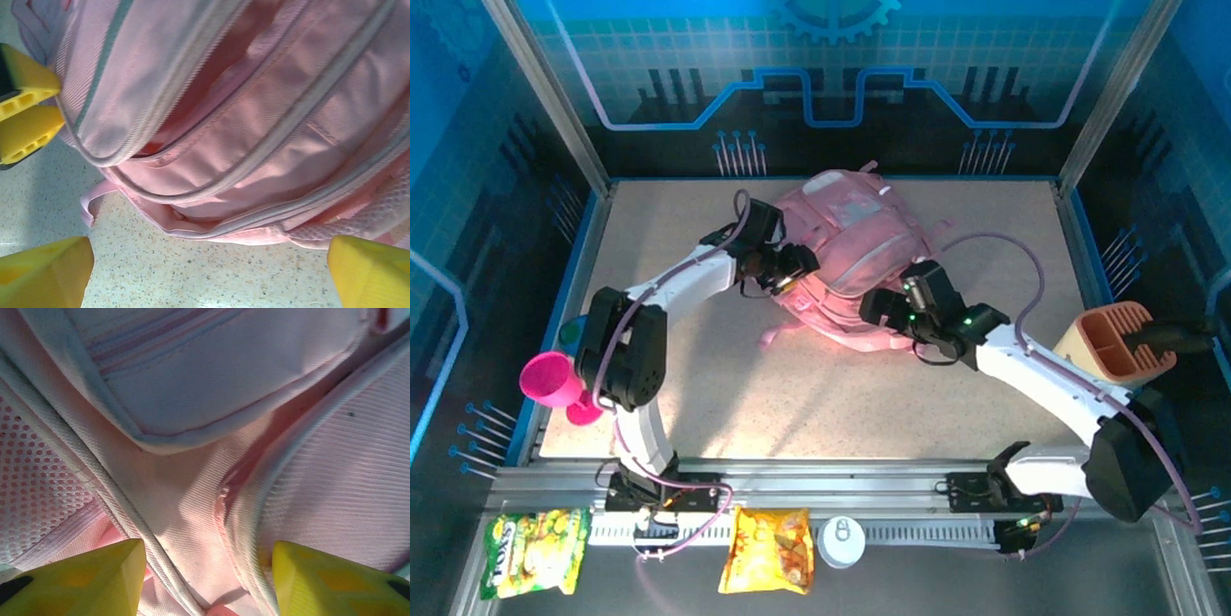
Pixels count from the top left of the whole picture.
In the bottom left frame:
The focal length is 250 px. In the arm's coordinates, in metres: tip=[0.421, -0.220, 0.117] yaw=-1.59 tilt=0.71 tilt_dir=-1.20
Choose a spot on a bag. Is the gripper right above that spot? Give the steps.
Bag: pixel (192, 404)
Going straight down, the gripper lands at: (183, 535)
Offset right in the picture: about -0.002 m
Offset up in the picture: about 0.054 m
Picture right, in the arm's axes = (cos(yaw), sin(yaw)) = (cos(-1.59), sin(-1.59)) = (-0.019, -1.000)
Picture up, in the arm's axes = (-sin(yaw), cos(yaw)) = (1.000, -0.019)
Move = offset right * picture right + offset up * picture up = -0.002 * (-0.019, -1.000) + 0.054 * (1.000, -0.019) = (0.054, 0.001) m
New position = tip + move = (0.421, -0.220) + (0.054, 0.001) = (0.475, -0.219) m
Length of the move = sqrt(0.054^2 + 0.001^2) = 0.054 m
Lined up (within 0.02 m)? 0.054 >= 0.02, so no
